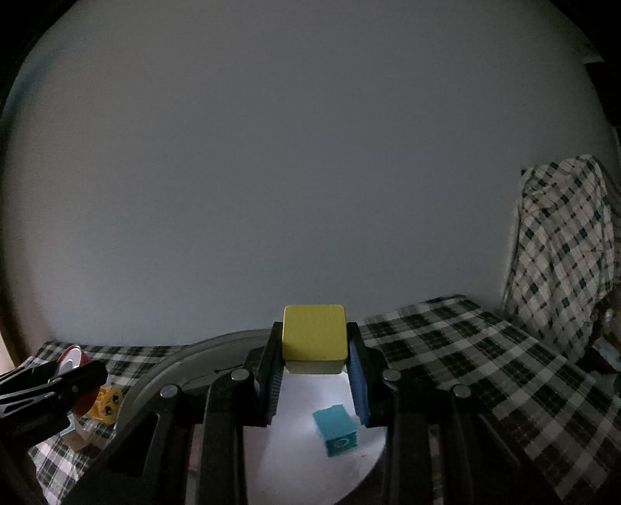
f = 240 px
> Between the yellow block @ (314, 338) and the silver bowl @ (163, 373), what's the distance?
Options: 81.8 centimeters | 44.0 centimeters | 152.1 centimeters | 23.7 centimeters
23.7 centimeters
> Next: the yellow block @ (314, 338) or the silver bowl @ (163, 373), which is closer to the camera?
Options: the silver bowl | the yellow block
the yellow block
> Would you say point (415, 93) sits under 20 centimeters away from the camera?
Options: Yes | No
No
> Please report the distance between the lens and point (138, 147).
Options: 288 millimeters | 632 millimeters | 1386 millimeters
288 millimeters
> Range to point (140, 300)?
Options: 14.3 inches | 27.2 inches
14.3 inches
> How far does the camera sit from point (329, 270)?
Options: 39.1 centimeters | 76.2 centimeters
39.1 centimeters
